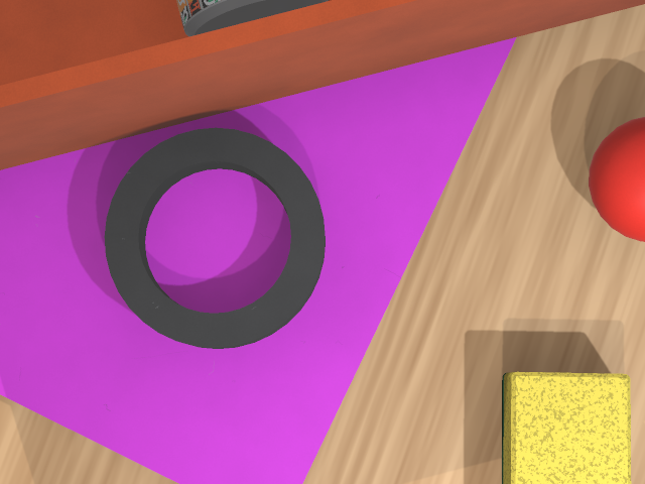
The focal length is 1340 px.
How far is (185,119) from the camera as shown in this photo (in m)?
0.691

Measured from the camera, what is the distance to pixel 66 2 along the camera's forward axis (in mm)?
702

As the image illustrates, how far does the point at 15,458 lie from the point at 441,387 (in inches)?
8.66

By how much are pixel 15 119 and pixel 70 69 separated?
43mm

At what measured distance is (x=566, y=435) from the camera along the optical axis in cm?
64.2

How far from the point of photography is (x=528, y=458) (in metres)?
0.641

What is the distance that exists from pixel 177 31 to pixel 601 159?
0.743 feet

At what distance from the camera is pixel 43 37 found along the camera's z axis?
0.700m

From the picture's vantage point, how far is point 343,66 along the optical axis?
664 mm

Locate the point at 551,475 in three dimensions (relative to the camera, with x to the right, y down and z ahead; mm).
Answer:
(109, 111, 640)

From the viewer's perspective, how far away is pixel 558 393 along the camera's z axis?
644mm

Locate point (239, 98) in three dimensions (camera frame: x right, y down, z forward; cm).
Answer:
(-4.2, -7.2, 67.5)

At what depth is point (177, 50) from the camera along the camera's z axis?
57.9 cm

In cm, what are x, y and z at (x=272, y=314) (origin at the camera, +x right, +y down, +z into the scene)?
(-2.5, 3.6, 66.2)

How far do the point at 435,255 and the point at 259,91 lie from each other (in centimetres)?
12.3

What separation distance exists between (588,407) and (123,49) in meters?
0.297

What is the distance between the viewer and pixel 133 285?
664 mm
